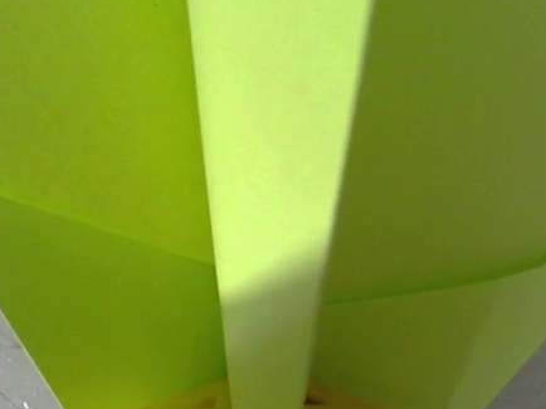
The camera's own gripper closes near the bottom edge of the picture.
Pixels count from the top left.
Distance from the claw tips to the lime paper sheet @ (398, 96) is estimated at 6.0 cm.
